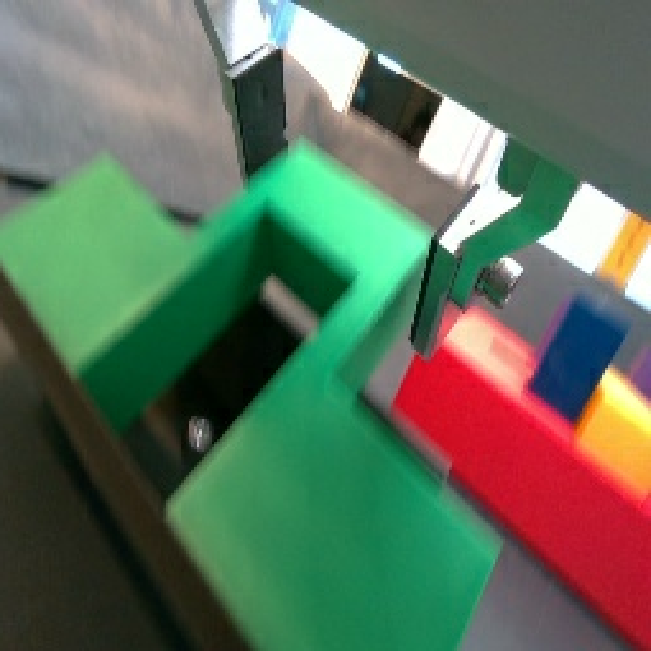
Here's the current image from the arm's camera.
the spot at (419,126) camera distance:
3311 millimeters
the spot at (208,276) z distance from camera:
130 millimeters
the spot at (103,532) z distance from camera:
112 millimeters
